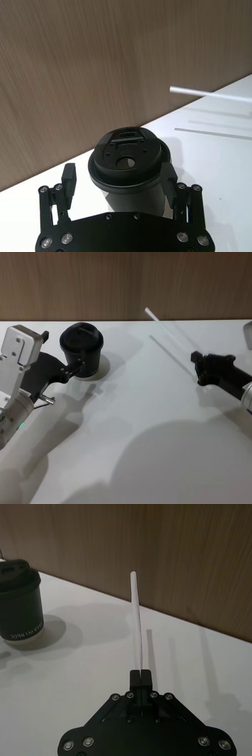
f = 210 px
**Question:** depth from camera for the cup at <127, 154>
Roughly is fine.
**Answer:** 21 centimetres

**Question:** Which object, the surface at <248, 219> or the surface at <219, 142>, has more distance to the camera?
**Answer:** the surface at <219, 142>

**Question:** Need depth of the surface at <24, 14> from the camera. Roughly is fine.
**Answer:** 28 centimetres

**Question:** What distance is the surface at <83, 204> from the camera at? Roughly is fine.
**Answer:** 30 centimetres

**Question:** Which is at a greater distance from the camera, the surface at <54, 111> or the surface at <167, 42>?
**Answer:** the surface at <167, 42>

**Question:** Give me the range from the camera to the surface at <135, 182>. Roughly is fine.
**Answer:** 19 centimetres

